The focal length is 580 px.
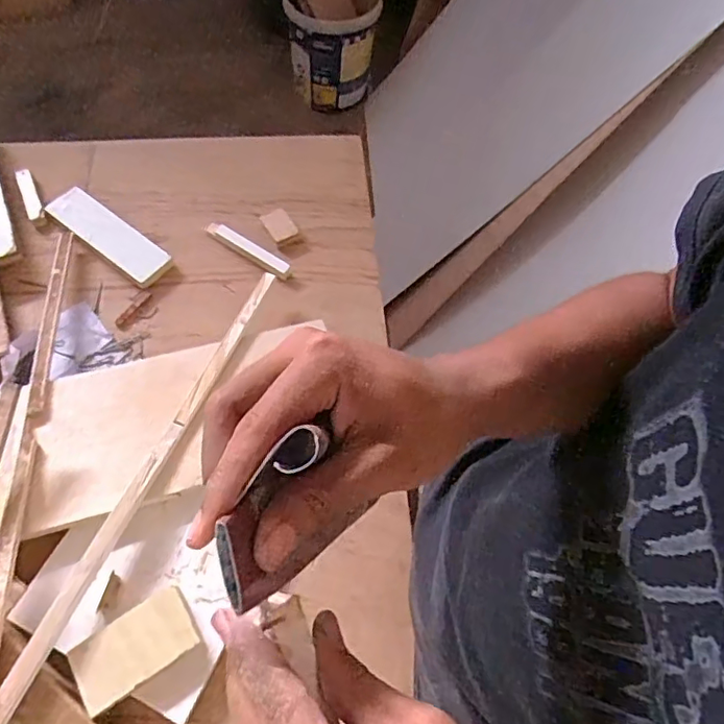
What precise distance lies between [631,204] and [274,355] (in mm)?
1364

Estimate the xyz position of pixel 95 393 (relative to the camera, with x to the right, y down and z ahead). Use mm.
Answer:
(-311, 36, 675)

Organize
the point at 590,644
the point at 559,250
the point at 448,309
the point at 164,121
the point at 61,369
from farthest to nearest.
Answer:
the point at 164,121
the point at 448,309
the point at 559,250
the point at 61,369
the point at 590,644

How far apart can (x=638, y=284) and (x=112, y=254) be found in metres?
0.66

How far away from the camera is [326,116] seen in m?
2.04

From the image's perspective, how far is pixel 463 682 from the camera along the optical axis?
17.61 inches

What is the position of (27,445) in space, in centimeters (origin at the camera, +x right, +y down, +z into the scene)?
(-36.6, 9.0, 63.6)

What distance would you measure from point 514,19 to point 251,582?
1164 mm

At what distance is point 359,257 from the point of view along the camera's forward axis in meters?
0.85

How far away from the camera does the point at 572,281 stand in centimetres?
153.7

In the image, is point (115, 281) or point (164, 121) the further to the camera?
point (164, 121)

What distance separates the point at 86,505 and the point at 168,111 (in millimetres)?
1775

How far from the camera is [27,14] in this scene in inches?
69.20

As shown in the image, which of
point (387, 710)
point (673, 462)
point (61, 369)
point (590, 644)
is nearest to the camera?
point (387, 710)

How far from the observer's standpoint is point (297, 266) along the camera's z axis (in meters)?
0.81

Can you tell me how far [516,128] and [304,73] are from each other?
0.80 meters

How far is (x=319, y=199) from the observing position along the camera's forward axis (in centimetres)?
88.6

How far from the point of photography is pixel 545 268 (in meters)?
1.51

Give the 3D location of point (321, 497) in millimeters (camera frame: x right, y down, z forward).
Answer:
(-17, 55, 245)

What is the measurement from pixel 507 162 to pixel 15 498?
1358 mm

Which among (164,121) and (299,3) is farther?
(164,121)

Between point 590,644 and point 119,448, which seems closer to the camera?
point 590,644

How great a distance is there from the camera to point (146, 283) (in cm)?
77.5
